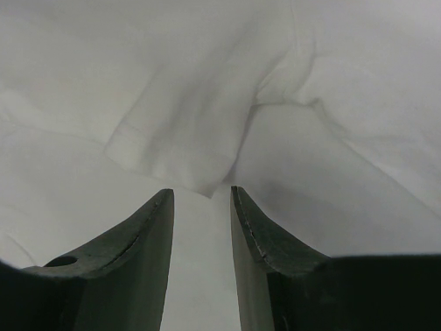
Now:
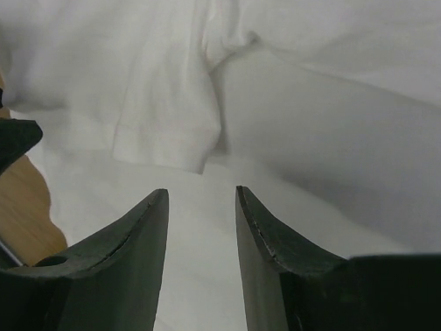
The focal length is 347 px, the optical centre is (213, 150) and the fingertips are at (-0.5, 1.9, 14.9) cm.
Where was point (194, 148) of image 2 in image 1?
[207, 171]
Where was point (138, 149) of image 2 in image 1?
[142, 155]
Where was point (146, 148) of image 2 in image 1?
[150, 157]
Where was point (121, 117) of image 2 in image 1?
[131, 115]
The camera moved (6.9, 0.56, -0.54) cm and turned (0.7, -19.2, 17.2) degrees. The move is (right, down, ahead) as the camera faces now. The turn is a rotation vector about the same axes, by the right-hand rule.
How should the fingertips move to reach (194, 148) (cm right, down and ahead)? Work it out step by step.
In image 1: (207, 171)
Lens distortion: small
Without the rotation = (207, 171) rotated by (-0.7, 19.2, -17.2) degrees = (333, 159)
Shift in x = 333 - 194 = 139 px
Pixels from centre = 333 - 213 = 120 px
Depth = (focal length · move right - pixels from centre · move ahead) / shift = (347 · 6.9 - 120 · (-0.54)) / 139 = (2394.3 - (-64.8)) / 139 = 2459.1 / 139 = 17.7 cm
Right of the camera = (x - centre x) · depth / focal length = (194 - 213) · 17.7 / 347 = -1.0 cm
Down from the camera = (y - centre y) · depth / focal length = (148 - 150) · 17.7 / 347 = -0.1 cm
Offset = (right, down, depth) - fingertips = (-1.0, -0.1, 17.7) - (-0.5, 1.9, 14.9) = (-0.5, -2.0, 2.8) cm
Between the fingers? no
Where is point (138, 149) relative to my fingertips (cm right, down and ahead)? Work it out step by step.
In image 1: (142, 155)
Lens distortion: small
Without the rotation = (142, 155) rotated by (-0.7, 19.2, -17.2) degrees = (263, 162)
Shift in x = 263 - 138 = 125 px
Pixels from centre = 263 - 213 = 50 px
Depth = (focal length · move right - pixels from centre · move ahead) / shift = (347 · 6.9 - 50 · (-0.54)) / 125 = (2394.3 - (-27)) / 125 = 2421.3 / 125 = 19.4 cm
Right of the camera = (x - centre x) · depth / focal length = (138 - 213) · 19.4 / 347 = -4.2 cm
Down from the camera = (y - centre y) · depth / focal length = (149 - 150) · 19.4 / 347 = -0.1 cm
Offset = (right, down, depth) - fingertips = (-4.2, -0.1, 19.4) - (-0.5, 1.9, 14.9) = (-3.7, -2.0, 4.5) cm
Between the fingers? no
